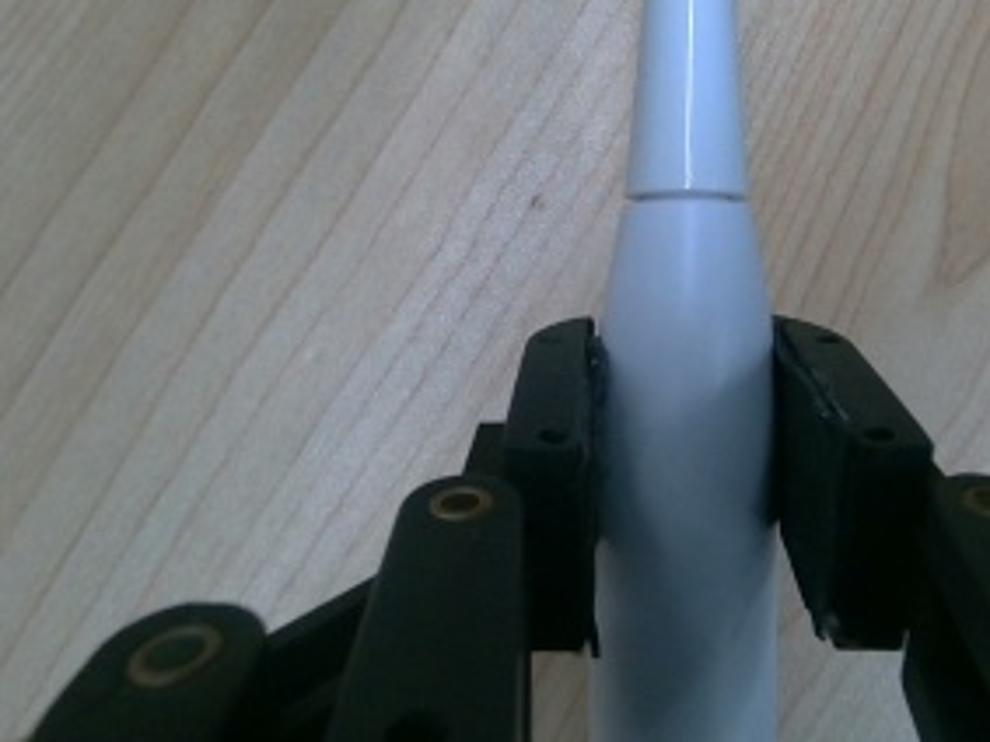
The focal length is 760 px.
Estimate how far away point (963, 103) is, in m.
0.129
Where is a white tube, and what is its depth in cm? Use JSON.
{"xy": [687, 579], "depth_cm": 8.6}
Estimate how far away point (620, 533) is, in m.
0.089
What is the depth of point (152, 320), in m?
0.123
